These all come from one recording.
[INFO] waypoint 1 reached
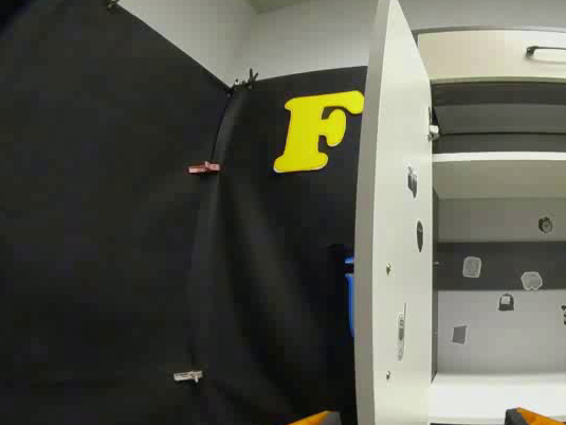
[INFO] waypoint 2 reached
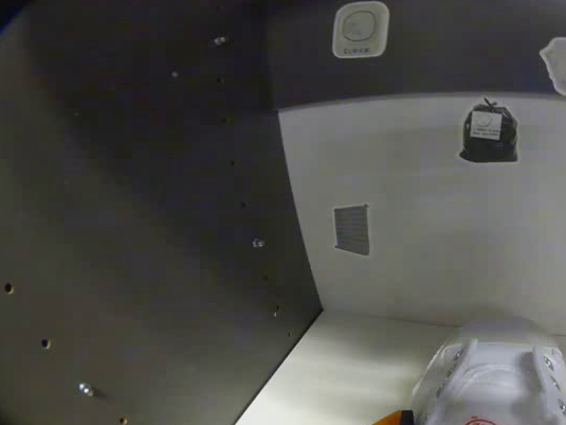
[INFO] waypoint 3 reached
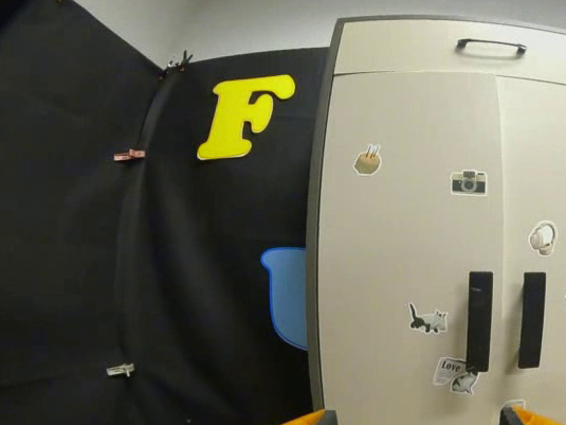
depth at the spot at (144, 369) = 91.5 centimetres
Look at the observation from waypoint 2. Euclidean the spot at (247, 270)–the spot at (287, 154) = 10.4 centimetres
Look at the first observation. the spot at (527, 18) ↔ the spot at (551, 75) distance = 96.0 centimetres
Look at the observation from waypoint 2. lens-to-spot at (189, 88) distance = 18.7 centimetres
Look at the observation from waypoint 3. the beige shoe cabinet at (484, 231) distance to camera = 36.9 centimetres
